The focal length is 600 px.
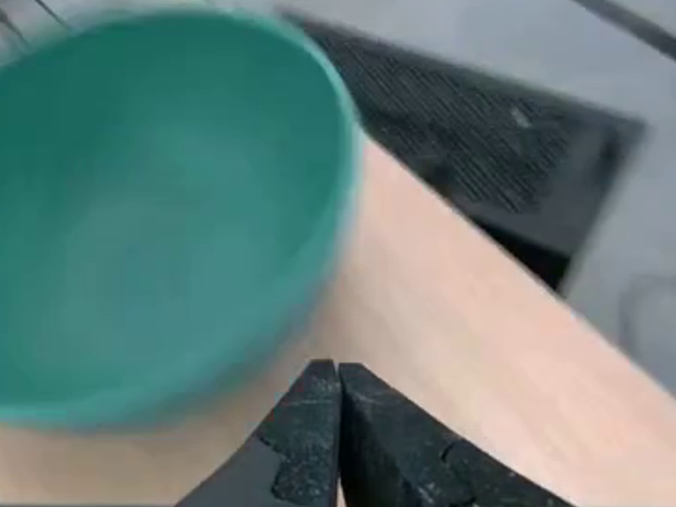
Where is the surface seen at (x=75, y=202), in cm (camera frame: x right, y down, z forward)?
(-9.9, -1.9, 21.8)

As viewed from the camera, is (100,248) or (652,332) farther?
(652,332)

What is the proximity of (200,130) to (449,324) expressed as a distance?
114 mm

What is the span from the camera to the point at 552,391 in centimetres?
19.2

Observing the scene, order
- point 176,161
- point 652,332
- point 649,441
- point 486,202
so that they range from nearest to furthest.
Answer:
point 649,441 < point 176,161 < point 486,202 < point 652,332

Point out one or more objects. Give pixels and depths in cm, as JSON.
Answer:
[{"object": "bowl", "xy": [99, 217], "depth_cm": 21.9}]

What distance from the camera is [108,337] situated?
19.9 centimetres

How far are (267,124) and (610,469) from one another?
15.3cm

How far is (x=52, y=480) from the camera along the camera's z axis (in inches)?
7.17

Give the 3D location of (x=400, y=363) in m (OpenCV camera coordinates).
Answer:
(0.020, 0.037, 0.199)

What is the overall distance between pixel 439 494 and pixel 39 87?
20.6 centimetres

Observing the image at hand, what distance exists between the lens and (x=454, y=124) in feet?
2.699

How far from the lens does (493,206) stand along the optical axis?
29.45 inches

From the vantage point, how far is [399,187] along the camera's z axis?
23.9 centimetres

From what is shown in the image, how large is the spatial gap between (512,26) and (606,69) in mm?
303

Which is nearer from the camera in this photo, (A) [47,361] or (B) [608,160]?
(A) [47,361]

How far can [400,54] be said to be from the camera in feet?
2.966

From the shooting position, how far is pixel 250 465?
65mm
